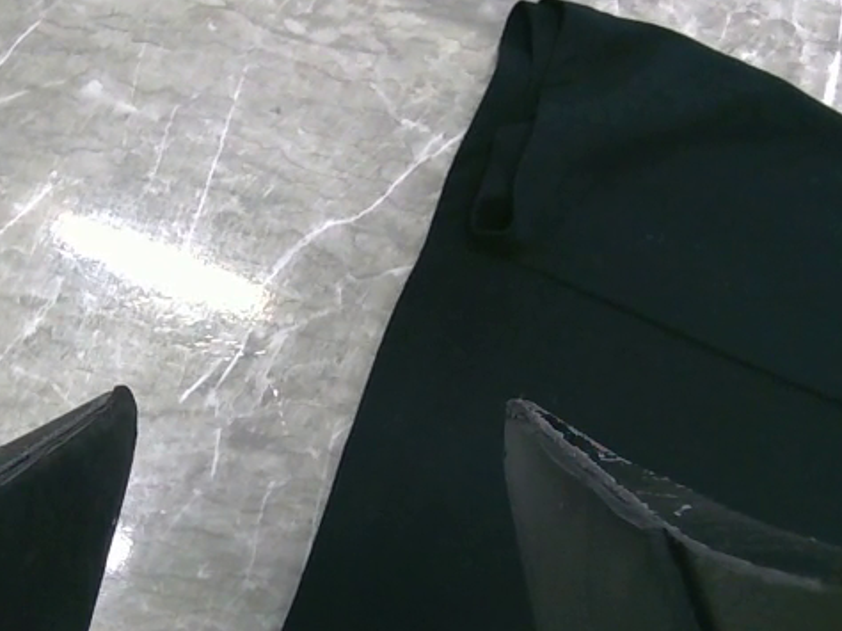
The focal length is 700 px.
<question>How far are the fingers' ends from the black cloth at x=670, y=255? A rough figure will do.</question>
<answer>Around 248 mm.</answer>
